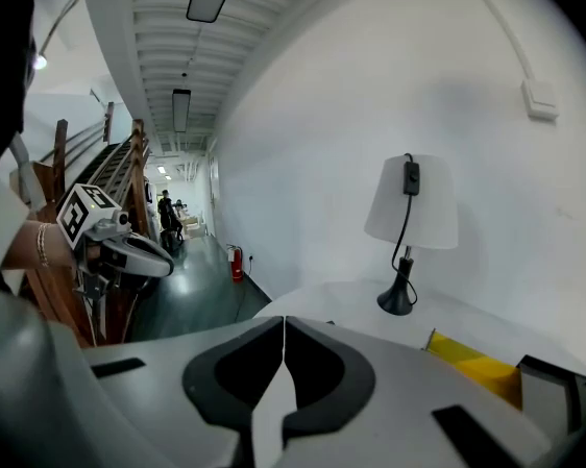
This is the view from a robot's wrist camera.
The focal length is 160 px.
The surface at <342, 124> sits 0.575 m from the camera.
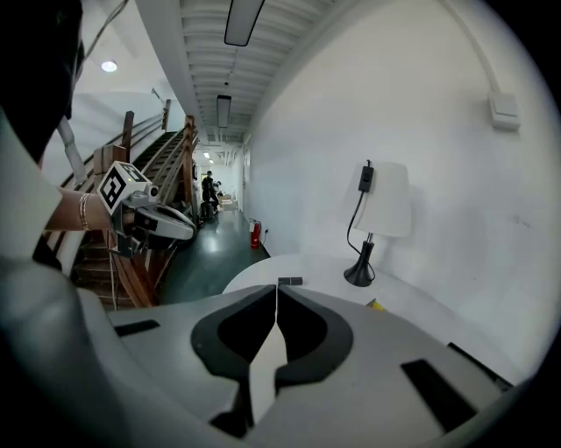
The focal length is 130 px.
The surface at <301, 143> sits 0.912 m from the camera.
